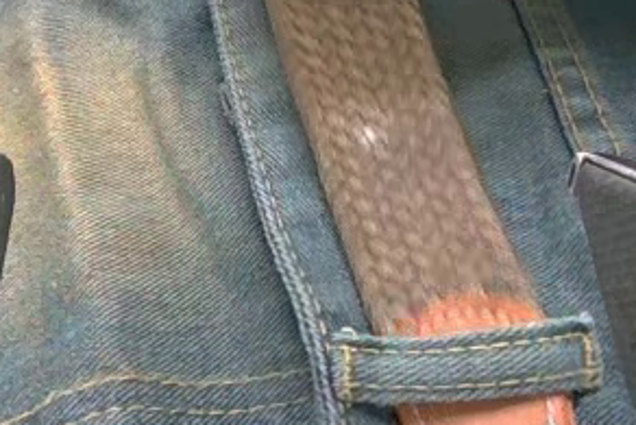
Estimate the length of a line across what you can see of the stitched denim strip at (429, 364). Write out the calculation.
True span ≈ 4.4 cm
Edge pixels: (334, 371), (597, 352)
Apparent span = sqrt((597 - 334)^2 + (371 - 352)^2) = 264 px
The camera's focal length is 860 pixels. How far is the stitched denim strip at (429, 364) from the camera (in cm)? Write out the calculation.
Distance = focal length * true span / apparent span = 860 * 4.4 / 264 = 14.3 cm
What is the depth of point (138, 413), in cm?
15.3
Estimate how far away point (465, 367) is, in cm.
14.3
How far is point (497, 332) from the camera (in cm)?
14.7
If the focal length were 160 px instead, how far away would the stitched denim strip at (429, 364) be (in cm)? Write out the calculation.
Distance = focal length * true span / apparent span = 160 * 4.4 / 264 = 2.7 cm
